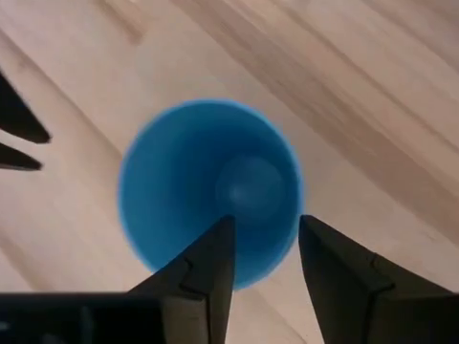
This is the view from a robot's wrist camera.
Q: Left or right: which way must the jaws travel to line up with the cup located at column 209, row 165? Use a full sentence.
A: Relative to the gripper, the cup located at column 209, row 165 is on the left.
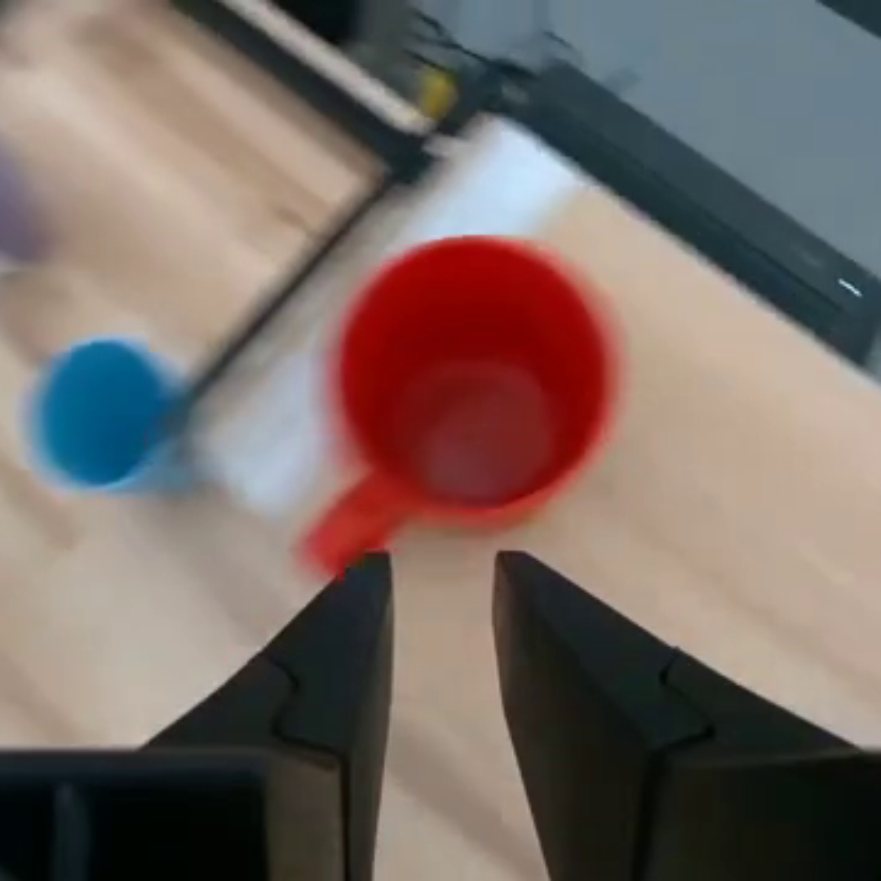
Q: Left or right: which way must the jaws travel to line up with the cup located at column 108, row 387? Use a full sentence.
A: Relative to the gripper, the cup located at column 108, row 387 is on the left.
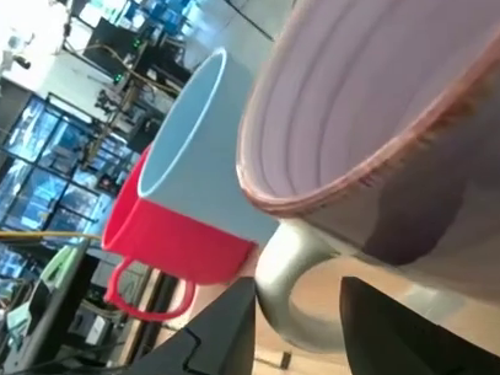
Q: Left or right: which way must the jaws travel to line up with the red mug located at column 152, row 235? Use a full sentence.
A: Relative to the gripper, the red mug located at column 152, row 235 is on the left.
